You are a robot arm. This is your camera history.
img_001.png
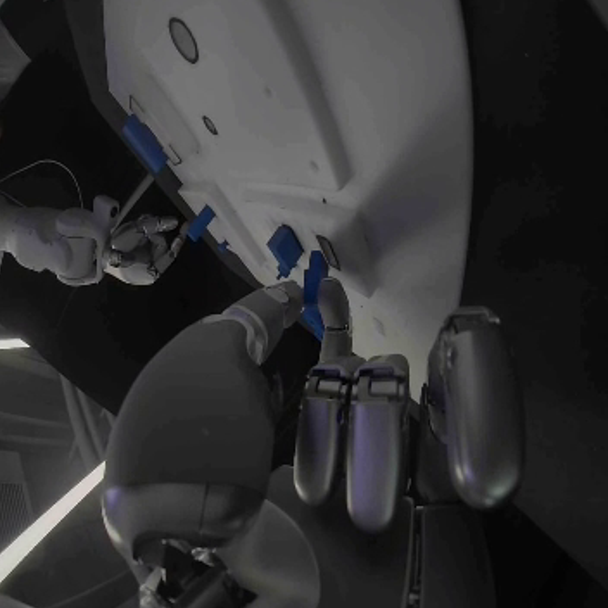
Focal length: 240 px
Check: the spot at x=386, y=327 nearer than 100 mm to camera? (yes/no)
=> No.
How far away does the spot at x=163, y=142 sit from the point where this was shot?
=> 179 mm.
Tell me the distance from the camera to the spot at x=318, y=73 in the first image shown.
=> 71 mm.
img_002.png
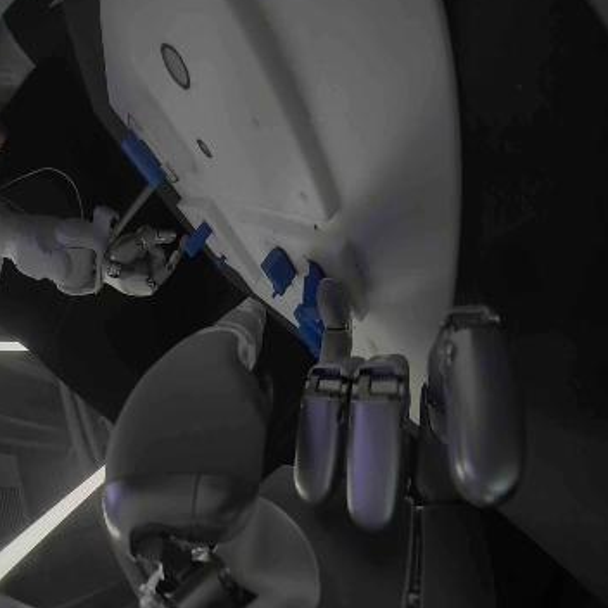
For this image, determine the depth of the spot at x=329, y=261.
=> 127 mm.
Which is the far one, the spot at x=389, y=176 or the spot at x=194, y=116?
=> The spot at x=194, y=116.
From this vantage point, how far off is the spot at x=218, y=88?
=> 81 mm.
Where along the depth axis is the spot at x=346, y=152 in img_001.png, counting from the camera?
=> 92 mm.
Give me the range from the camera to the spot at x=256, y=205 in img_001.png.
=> 172 mm.
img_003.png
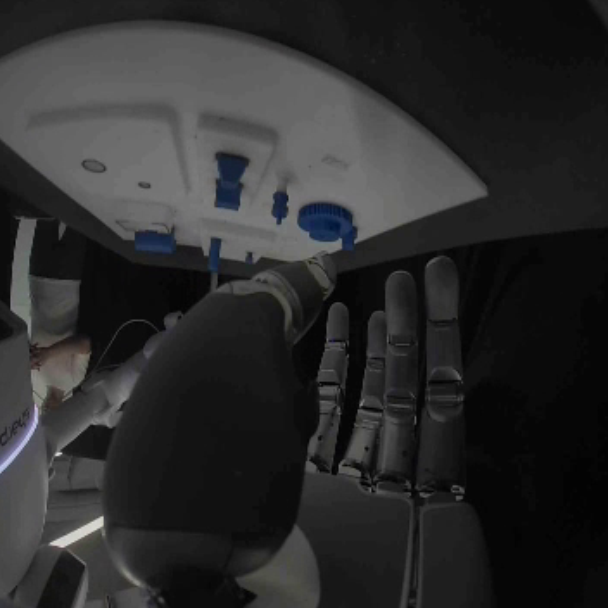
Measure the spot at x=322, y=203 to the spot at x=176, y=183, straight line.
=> 139 mm.
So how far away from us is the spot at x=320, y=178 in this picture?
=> 190 mm.
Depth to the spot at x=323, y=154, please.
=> 159 mm.
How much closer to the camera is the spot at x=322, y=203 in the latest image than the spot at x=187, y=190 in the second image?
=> 47 mm.
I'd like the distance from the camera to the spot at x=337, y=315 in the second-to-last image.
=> 132 mm.
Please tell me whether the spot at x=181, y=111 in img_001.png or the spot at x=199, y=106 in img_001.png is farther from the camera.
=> The spot at x=181, y=111 in img_001.png.
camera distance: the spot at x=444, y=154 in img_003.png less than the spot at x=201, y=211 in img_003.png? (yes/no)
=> Yes.
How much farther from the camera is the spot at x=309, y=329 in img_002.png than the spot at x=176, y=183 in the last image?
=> 63 mm.
